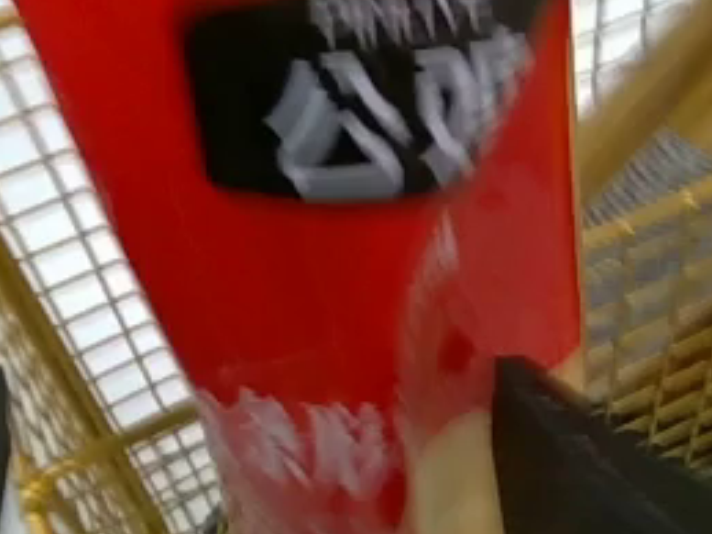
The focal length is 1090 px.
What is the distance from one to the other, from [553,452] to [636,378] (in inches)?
5.26

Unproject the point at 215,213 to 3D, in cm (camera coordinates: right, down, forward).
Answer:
(-1.4, -0.6, 11.1)

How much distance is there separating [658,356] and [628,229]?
0.05 meters

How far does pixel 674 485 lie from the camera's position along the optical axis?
0.10 metres

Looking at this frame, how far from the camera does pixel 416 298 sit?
0.391ft

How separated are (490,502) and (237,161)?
6.6 centimetres

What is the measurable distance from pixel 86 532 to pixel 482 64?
124mm

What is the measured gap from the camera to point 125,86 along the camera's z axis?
0.10 meters

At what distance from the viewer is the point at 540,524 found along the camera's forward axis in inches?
4.75

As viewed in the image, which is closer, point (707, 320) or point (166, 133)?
point (166, 133)

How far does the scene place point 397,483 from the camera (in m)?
0.13

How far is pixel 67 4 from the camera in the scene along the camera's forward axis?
0.331 feet

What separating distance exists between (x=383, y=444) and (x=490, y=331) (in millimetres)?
19

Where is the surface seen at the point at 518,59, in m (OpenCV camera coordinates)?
(0.016, -0.021, 0.111)

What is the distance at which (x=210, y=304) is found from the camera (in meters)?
0.12

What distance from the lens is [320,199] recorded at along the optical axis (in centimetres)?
11.0

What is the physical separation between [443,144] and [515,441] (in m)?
0.04

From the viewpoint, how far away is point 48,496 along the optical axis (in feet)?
0.57

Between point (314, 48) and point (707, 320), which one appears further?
point (707, 320)

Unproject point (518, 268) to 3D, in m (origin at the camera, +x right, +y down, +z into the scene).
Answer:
(0.019, 0.000, 0.129)
